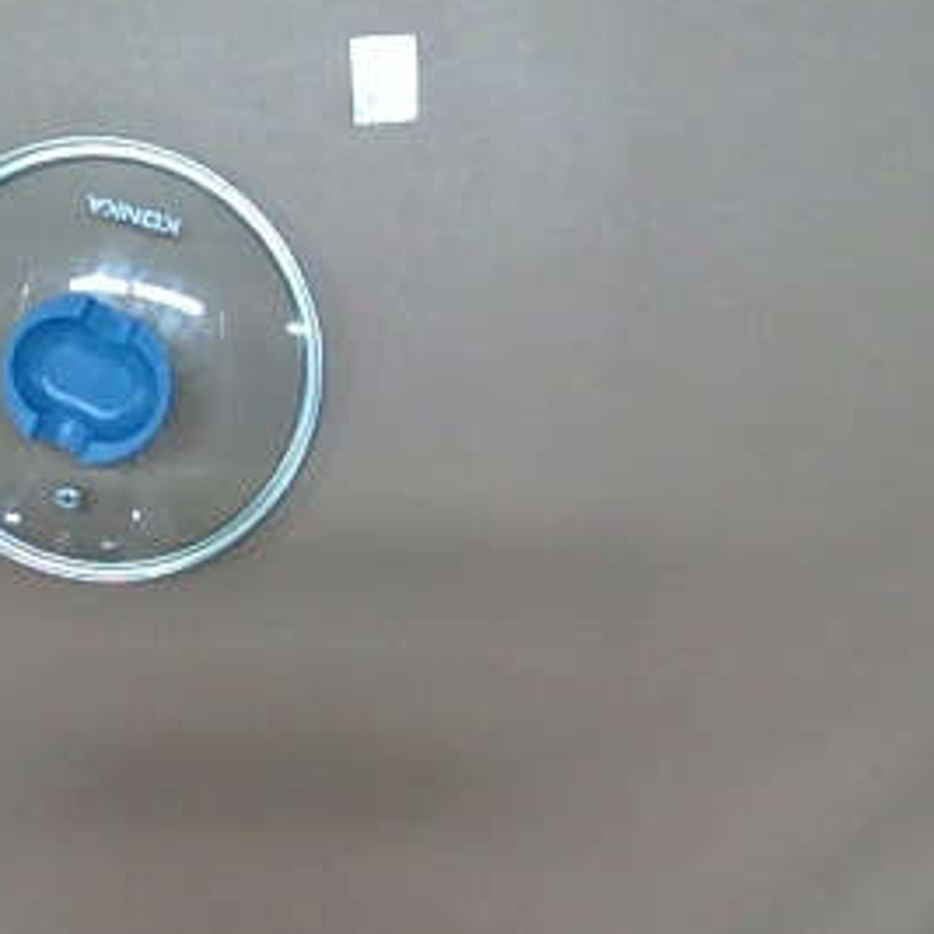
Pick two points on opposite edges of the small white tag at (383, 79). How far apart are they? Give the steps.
Real size ≈ 3.1 cm
Opposite edges: (383, 36), (383, 124)
Size in the image = 124 - 36 = 88 px
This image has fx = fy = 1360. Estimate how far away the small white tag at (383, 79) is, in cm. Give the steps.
Depth = focal length × real size / size in the image = 1360 × 3.1 / 88 = 47.9 cm
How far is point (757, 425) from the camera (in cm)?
54.4
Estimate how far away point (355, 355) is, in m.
0.534
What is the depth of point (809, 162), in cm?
51.8
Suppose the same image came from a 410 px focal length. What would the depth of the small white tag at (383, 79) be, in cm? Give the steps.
Depth = focal length × real size / size in the image = 410 × 3.1 / 88 = 14.4 cm
